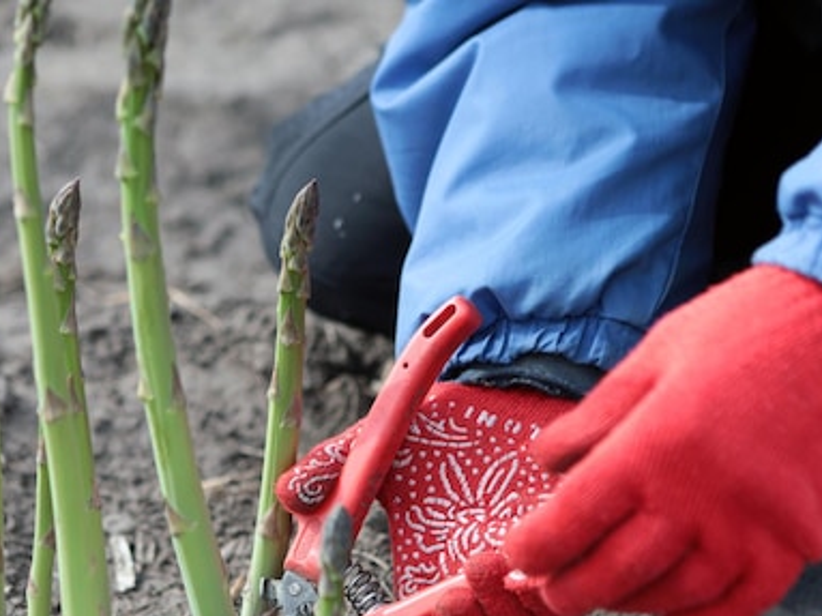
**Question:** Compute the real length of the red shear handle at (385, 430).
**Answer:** The true length of the red shear handle at (385, 430), not its pixel size, is 0.136 m.

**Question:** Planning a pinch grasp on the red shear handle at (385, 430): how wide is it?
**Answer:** Width-wise, the red shear handle at (385, 430) comes in at 0.018 m.

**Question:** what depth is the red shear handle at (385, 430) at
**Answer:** The photo places the red shear handle at (385, 430) at a depth of 1.068 m.

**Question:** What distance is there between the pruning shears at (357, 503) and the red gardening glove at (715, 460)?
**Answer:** Measured in 3D, the distance from the pruning shears at (357, 503) to the red gardening glove at (715, 460) is 0.191 m.

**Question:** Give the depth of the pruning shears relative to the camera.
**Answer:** The distance between the camera and the pruning shears comes out to 1.052 m.

